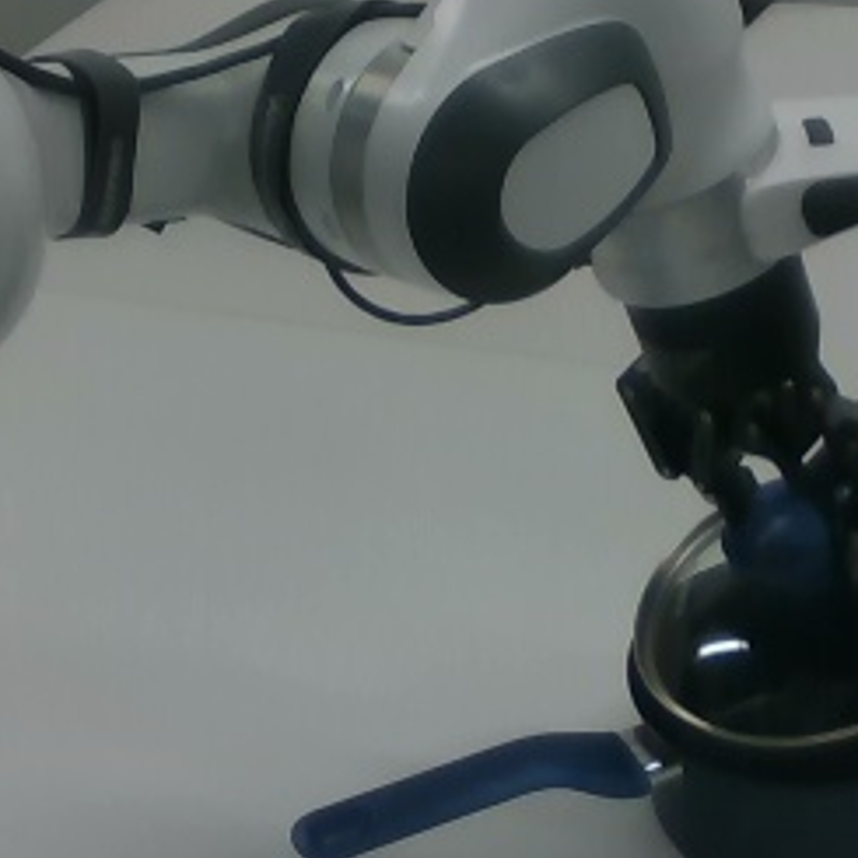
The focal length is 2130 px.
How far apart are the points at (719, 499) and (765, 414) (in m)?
0.082
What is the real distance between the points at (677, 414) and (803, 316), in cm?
11.1
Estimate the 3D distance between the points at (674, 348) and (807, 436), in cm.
7.2
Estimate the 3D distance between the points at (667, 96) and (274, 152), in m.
0.145
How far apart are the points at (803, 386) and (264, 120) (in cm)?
24.8
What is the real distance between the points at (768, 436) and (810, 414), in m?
0.023
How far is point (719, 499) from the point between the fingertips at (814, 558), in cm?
5.0
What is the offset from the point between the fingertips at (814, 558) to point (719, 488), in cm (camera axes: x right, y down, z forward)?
-4.4, -3.2, -1.1
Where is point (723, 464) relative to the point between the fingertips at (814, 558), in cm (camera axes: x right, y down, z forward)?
-4.5, -4.3, -2.4
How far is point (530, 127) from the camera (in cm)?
72.0
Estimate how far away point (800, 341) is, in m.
0.858
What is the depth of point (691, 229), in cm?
80.7
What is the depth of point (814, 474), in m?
0.894
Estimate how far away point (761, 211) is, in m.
0.809
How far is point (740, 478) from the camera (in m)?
0.961
